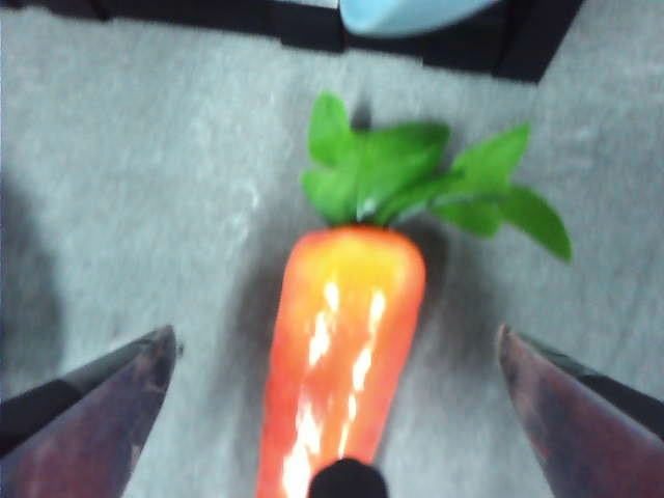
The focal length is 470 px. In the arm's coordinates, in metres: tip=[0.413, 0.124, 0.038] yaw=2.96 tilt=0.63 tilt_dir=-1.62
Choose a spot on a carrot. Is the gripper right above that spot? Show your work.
Carrot: at (342, 354)
Spot straight below the gripper: (339, 337)
Offset right in the picture ≈ 0.002 m
Offset up in the picture ≈ -0.005 m
Picture right, in the arm's axes = (cos(yaw), sin(yaw)) = (cos(2.96), sin(2.96)) = (-0.984, 0.181)
Picture up, in the arm's axes = (-sin(yaw), cos(yaw)) = (-0.181, -0.984)
Move = offset right · picture right + offset up · picture up = 0.002 · (-0.984, 0.181) + (-0.005) · (-0.181, -0.984) = (-0.001, 0.005) m
Target = tip + move = (0.413, 0.124) + (-0.001, 0.005) = (0.412, 0.129) m
Length of the move = √((-0.001)² + 0.005²) = 0.005 m
Lined up (within 0.02 m)? 0.005 < 0.02, so yes
